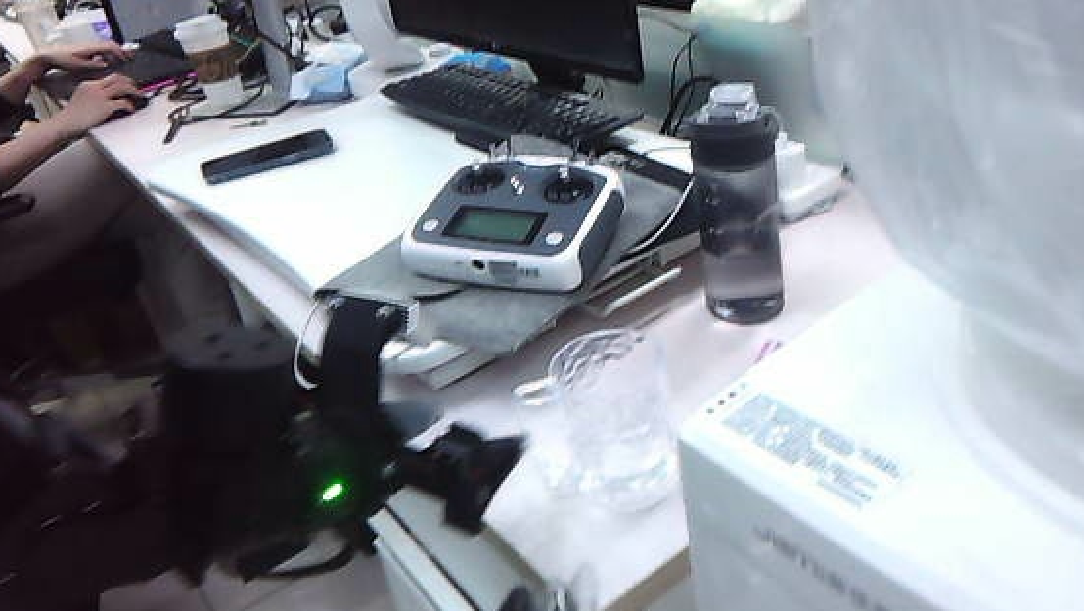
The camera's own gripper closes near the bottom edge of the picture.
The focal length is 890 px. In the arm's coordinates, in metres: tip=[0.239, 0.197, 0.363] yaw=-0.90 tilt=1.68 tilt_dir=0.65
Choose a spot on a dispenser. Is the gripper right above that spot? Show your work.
Dispenser: pixel (859, 564)
Spot straight below the gripper: below the image
Offset right in the image ~ 0.061 m
Offset up in the image ~ 0.148 m
Image right, in the arm's axes = (cos(yaw), sin(yaw)) = (cos(-0.90), sin(-0.90)) = (0.622, -0.783)
Image up, in the arm's axes = (-sin(yaw), cos(yaw)) = (0.783, 0.622)
Move = offset right * image right + offset up * image up = 0.061 * (0.622, -0.783) + 0.148 * (0.783, 0.622) = (0.154, 0.044) m
Goal = tip + move = (0.239, 0.197) + (0.154, 0.044) = (0.393, 0.241) m
Length of the move = sqrt(0.154**2 + 0.044**2) = 0.160 m
Lined up (within 0.02 m)? 0.160 >= 0.02, so no
